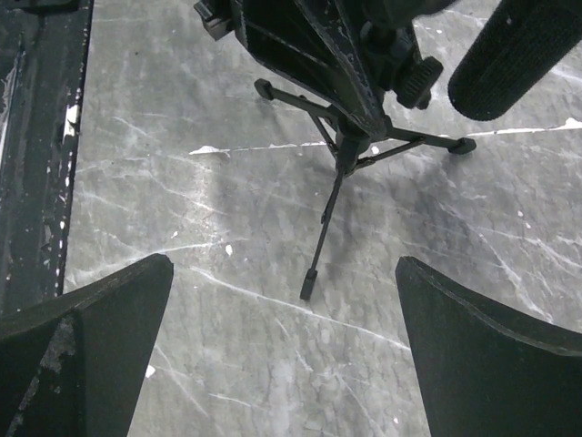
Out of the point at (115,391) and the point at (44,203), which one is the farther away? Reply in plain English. Of the point at (115,391) and the point at (44,203), the more distant from the viewpoint is the point at (44,203).
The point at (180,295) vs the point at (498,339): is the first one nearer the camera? No.
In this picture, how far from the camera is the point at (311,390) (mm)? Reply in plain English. The image puts the point at (311,390) at a depth of 281 mm.
